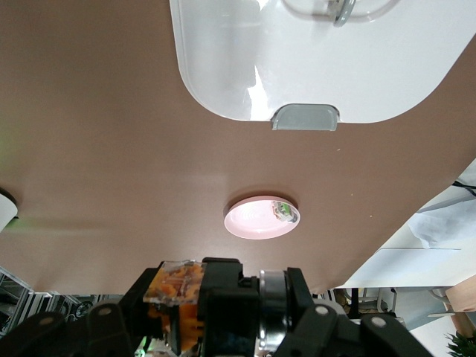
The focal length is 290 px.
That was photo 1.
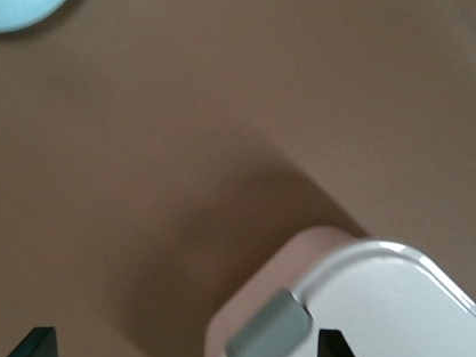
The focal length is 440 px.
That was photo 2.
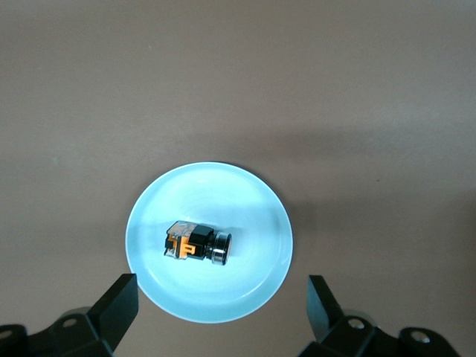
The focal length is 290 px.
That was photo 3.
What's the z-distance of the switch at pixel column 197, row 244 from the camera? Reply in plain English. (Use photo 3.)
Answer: Roughly 29.7 cm.
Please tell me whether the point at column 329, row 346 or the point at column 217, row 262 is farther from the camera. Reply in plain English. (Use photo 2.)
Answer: The point at column 217, row 262.
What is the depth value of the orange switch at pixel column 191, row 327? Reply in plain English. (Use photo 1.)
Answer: Close to 12.0 cm.
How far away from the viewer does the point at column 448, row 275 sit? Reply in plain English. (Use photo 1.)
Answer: The depth is 117.1 cm.
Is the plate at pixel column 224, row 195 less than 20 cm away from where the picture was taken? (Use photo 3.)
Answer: no
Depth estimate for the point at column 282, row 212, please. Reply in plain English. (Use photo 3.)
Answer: Close to 31.9 cm.
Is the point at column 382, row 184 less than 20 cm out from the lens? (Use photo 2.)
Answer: no
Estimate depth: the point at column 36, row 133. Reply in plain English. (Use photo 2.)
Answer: Its depth is about 41.6 cm.
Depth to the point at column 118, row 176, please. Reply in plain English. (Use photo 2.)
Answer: Around 43.2 cm.
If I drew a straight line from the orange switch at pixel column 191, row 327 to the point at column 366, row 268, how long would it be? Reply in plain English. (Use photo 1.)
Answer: They're about 107.1 cm apart.
